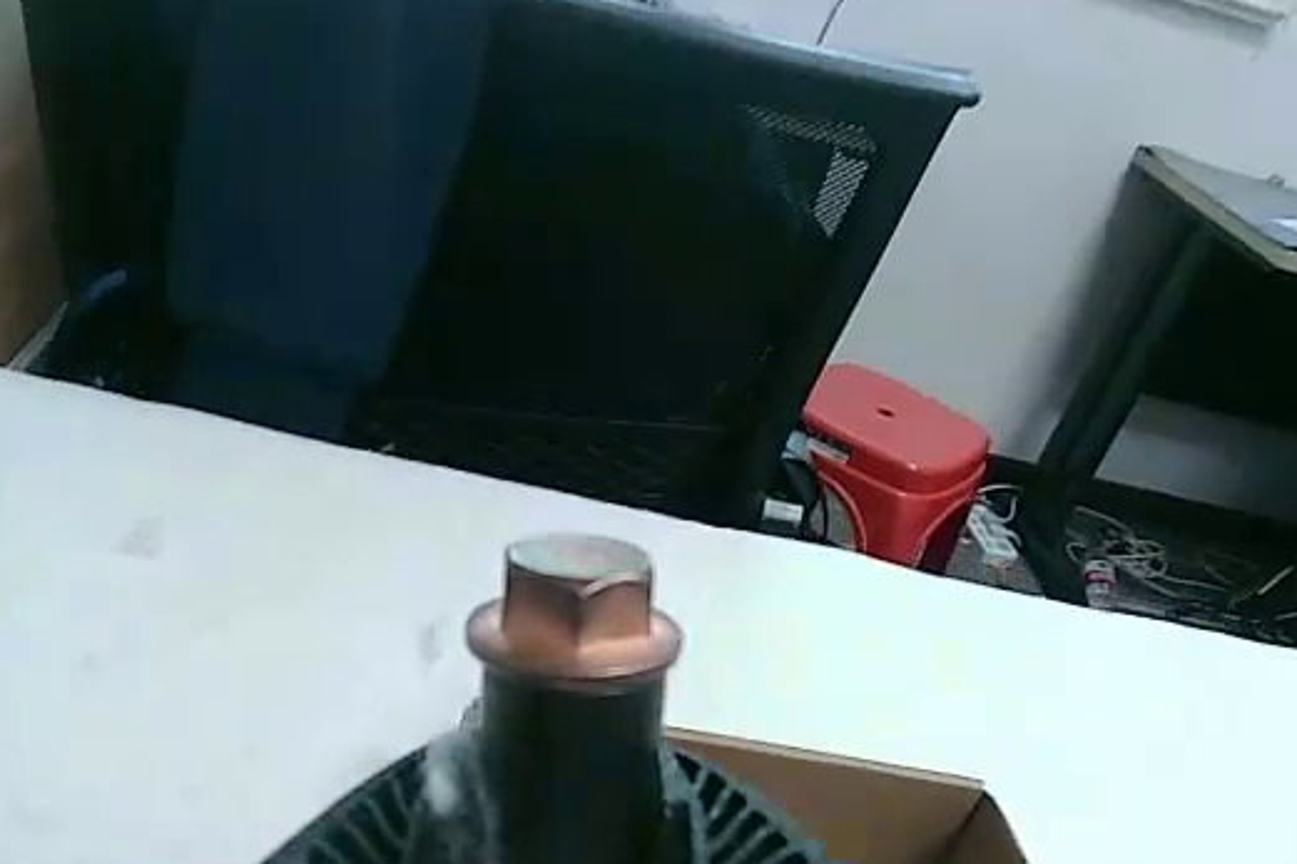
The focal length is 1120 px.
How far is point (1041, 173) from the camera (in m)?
2.184
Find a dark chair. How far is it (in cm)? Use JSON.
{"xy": [613, 232], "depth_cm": 65.7}
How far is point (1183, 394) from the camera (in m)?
2.371
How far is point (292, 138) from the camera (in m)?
0.527
